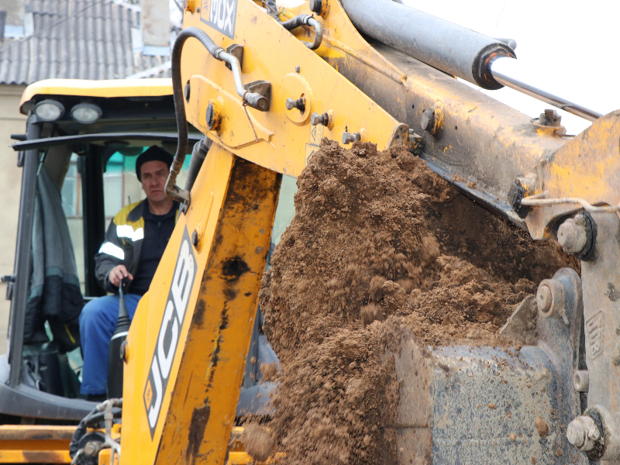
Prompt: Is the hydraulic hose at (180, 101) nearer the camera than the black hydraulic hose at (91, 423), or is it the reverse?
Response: hydraulic hose

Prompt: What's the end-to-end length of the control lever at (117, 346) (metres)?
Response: 0.52

